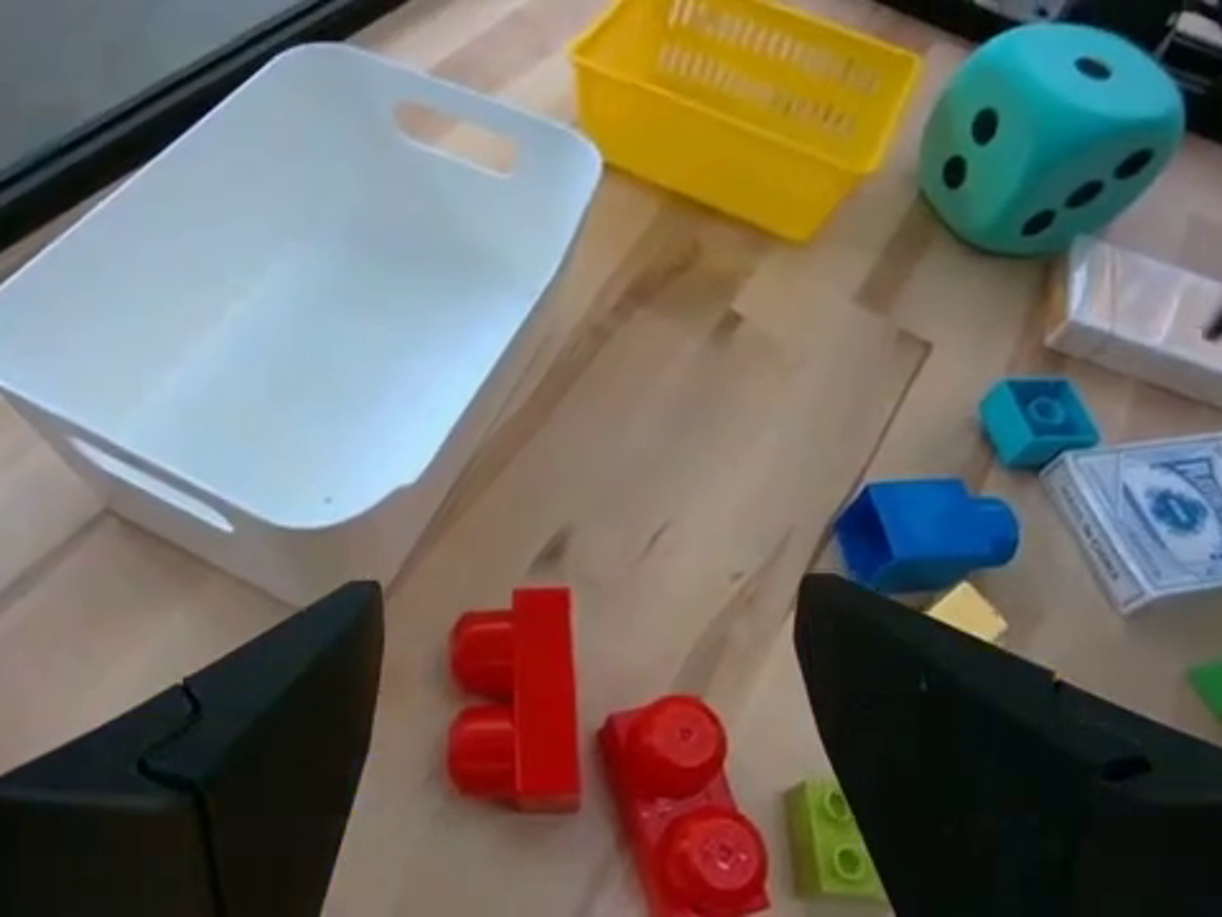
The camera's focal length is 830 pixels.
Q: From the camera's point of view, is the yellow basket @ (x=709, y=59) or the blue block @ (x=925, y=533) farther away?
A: The yellow basket.
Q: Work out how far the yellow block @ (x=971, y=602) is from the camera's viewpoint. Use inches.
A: Depth: 10.9in.
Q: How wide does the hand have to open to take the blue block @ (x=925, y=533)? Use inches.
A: I'd estimate 1.6in.
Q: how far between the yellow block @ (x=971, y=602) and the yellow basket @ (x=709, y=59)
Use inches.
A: Straight line: 13.1in.
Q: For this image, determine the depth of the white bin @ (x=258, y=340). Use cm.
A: Around 34.6cm.
